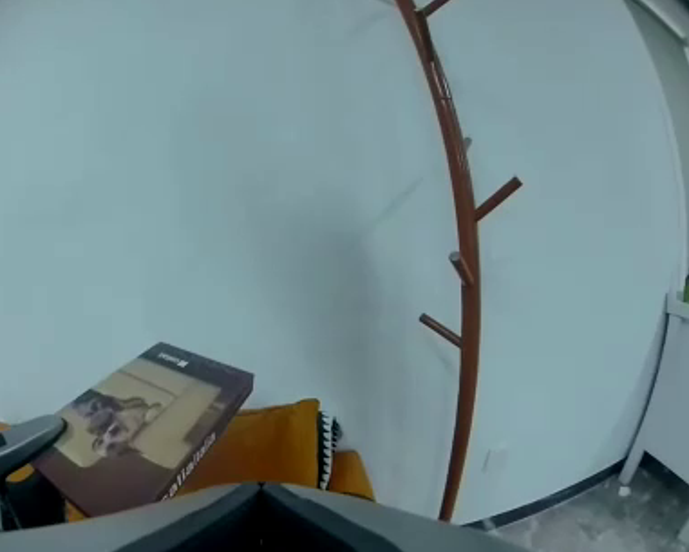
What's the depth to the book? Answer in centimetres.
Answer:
18.6 cm
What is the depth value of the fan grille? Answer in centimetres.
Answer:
I don't see the fan grille anywhere in the frame.
